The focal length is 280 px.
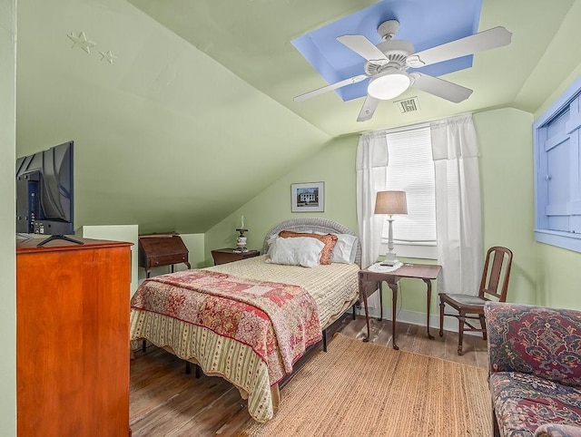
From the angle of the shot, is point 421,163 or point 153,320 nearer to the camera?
point 153,320

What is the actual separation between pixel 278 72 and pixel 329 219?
220 cm

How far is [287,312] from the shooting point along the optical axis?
1970 millimetres

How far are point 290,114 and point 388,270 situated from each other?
6.24ft

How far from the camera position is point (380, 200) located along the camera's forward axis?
3.12m

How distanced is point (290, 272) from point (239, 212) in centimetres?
208

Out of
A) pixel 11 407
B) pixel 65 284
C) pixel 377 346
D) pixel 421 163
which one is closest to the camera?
pixel 11 407

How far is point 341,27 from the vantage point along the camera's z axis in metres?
1.86

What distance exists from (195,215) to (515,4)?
3947 mm

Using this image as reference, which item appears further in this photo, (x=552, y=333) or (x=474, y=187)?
(x=474, y=187)

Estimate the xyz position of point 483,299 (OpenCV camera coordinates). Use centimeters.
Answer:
(183, 77, 266)

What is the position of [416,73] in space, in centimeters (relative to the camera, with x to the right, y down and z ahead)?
(78, -90, 174)

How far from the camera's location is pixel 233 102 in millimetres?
2438

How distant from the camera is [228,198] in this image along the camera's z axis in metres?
4.16

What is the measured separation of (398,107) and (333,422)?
2720 millimetres

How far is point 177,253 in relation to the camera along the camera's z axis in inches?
161

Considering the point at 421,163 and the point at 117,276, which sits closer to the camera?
the point at 117,276

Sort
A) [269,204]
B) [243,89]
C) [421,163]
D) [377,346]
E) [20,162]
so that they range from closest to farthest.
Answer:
[20,162] → [243,89] → [377,346] → [421,163] → [269,204]

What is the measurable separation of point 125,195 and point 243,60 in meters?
1.96

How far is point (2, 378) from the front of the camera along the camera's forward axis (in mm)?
895

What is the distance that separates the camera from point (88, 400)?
126cm

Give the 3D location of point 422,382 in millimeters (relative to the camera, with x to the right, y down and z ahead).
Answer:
(1011, 1254, 2145)

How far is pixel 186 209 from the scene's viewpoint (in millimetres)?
3920
